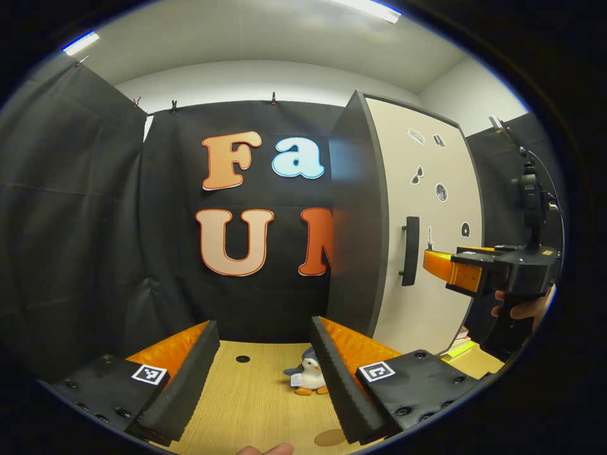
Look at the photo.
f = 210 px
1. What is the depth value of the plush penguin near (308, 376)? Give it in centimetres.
43.8 centimetres or so.
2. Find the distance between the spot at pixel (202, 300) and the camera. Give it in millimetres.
About 765 millimetres from the camera.
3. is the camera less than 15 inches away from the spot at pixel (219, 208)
No.
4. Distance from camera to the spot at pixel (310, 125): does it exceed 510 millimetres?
Yes.
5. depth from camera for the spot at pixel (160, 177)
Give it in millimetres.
Approximately 725 millimetres.
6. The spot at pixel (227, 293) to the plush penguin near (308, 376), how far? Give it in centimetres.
Straight line: 51.9 centimetres.
